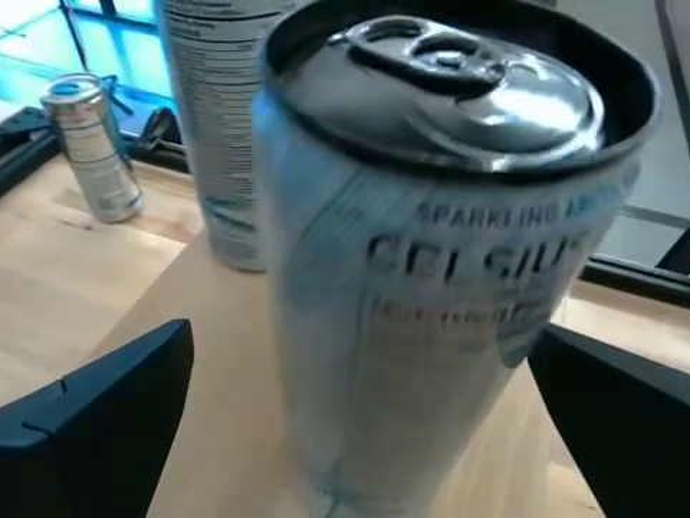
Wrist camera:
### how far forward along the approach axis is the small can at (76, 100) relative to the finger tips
31.2 cm.

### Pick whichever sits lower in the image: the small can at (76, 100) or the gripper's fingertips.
The gripper's fingertips.

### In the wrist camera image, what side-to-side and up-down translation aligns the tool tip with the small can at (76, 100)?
Left 22.2 cm, up 4.4 cm.

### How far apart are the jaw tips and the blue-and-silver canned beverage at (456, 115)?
6.2 cm.

